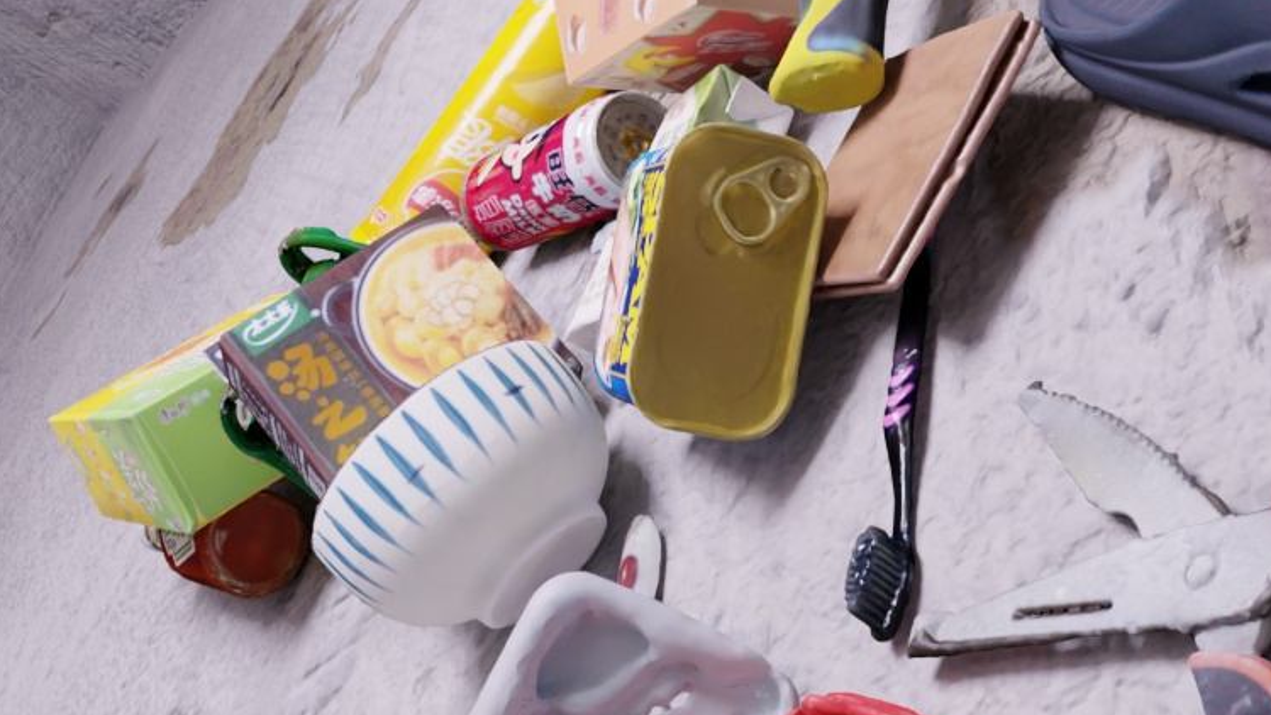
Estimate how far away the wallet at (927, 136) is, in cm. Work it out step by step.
Opposite edges: (978, 21), (824, 299)
Physical size: about 10.9 cm
Apparent size = sqrt((978 - 824)^2 + (299 - 21)^2) = 318 px
Focal length: about 1560 px
Distance from the camera = focal length * physical size / apparent size = 1560 * 10.9 / 318 = 53.5 cm
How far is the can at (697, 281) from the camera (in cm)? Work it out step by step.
Opposite edges: (731, 123), (677, 432)
Physical size: about 11.0 cm
Apparent size = sqrt((731 - 677)^2 + (432 - 123)^2) = 314 px
Distance from the camera = focal length * physical size / apparent size = 1560 * 11.0 / 314 = 54.6 cm
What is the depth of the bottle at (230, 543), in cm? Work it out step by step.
Opposite edges: (161, 554), (312, 506)
Physical size: about 9.2 cm
Apparent size = sqrt((312 - 161)^2 + (554 - 506)^2) = 158 px
Distance from the camera = focal length * physical size / apparent size = 1560 * 9.2 / 158 = 90.8 cm
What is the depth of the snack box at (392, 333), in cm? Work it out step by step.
Opposite edges: (252, 423), (508, 280)
Physical size: about 12.4 cm
Apparent size = sqrt((508 - 252)^2 + (423 - 280)^2) = 293 px
Distance from the camera = focal length * physical size / apparent size = 1560 * 12.4 / 293 = 66.0 cm
